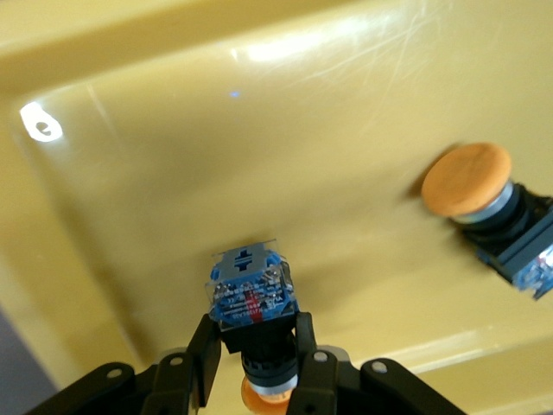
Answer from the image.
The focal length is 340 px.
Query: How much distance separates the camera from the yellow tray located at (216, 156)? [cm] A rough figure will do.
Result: 15 centimeters
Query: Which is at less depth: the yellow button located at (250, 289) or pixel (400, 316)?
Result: the yellow button located at (250, 289)
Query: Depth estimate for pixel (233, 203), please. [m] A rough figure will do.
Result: 0.16 meters
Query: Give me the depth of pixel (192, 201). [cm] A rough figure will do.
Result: 16 centimeters
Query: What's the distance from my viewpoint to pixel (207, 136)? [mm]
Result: 150 millimeters
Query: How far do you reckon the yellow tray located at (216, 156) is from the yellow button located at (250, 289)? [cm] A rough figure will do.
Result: 6 centimeters
